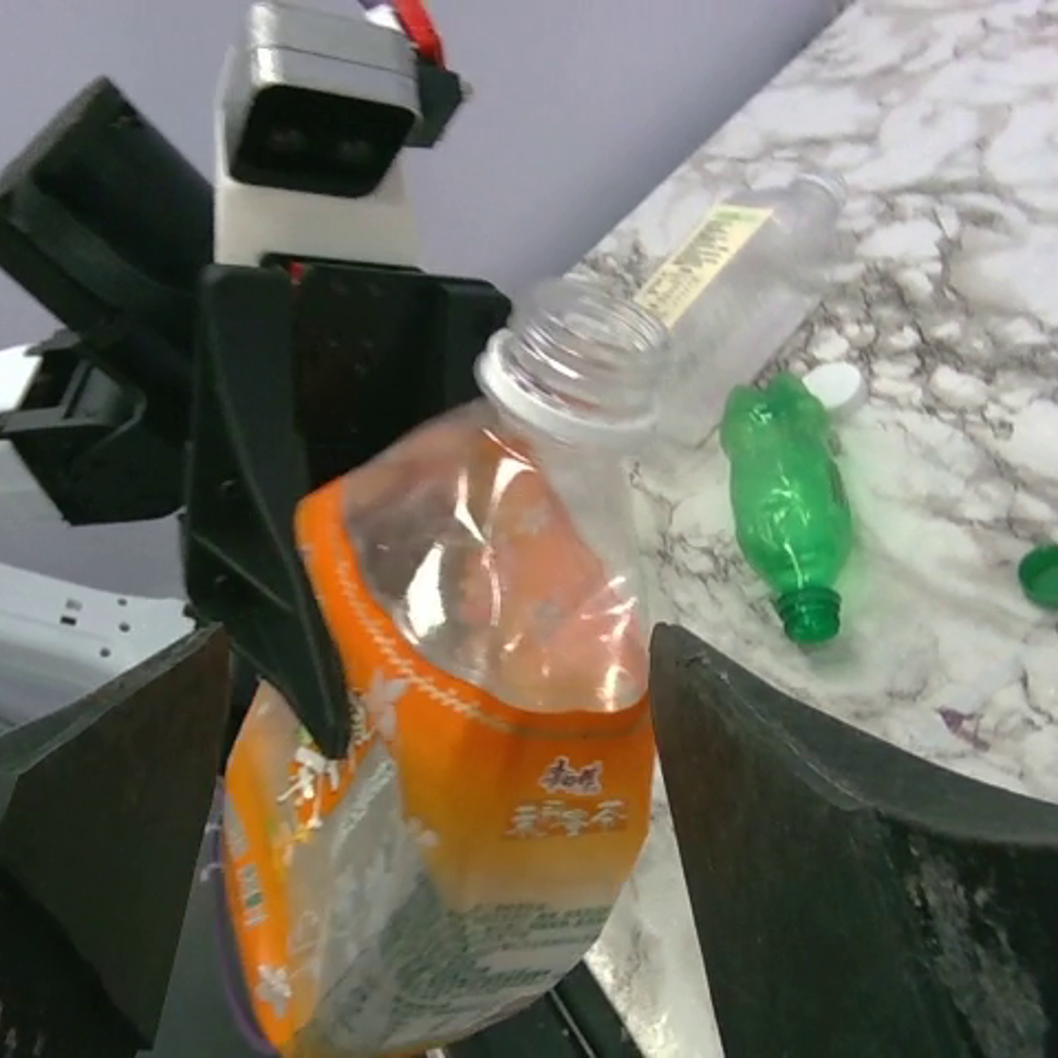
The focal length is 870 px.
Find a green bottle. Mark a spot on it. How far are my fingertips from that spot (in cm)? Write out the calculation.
Where the fingertips would meet: at (435, 648), depth ≈ 14.9 cm
Green bottle: at (794, 519), depth ≈ 44.5 cm
Forward = object depth - fingertip depth = 44.5 - 14.9 = 29.6 cm
Right of the fingertips ≈ 17.3 cm
Down from the fingertips ≈ -2.8 cm
Total distance = √(forward² + right² + down²) = √(29.6² + 17.3² + (-2.8)²) = 34.4 cm
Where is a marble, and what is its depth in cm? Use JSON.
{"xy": [995, 131], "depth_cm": 59.5}
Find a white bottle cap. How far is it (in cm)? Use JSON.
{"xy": [838, 384], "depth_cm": 53.1}
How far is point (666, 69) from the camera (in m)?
0.787
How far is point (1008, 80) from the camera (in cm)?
61.7
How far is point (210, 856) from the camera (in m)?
0.609
